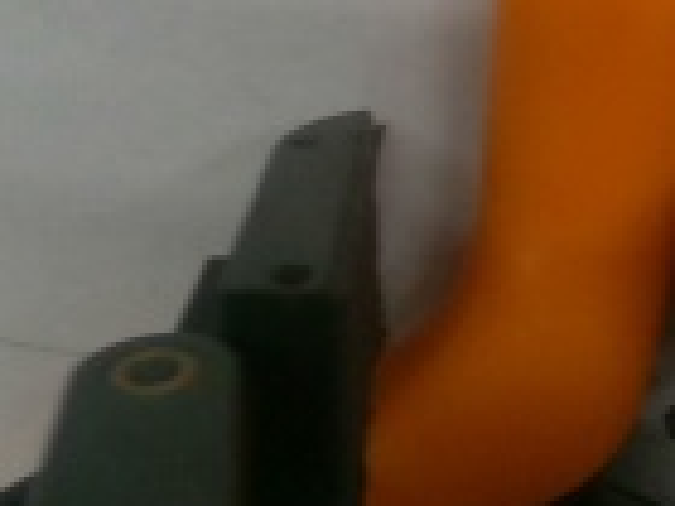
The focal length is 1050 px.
the surface at (151, 195) depth estimate	4.3 in.
measured depth of the surface at (445, 84)	4.1 in.
lens-to-surface at (571, 204) distance	3.3 in.
depth to the surface at (624, 392)	3.6 in.
point-to-point distance the surface at (445, 84)–the surface at (571, 204)	1.0 in.
the surface at (21, 330) distance to camera	4.4 in.
measured depth of the surface at (190, 378)	2.6 in.
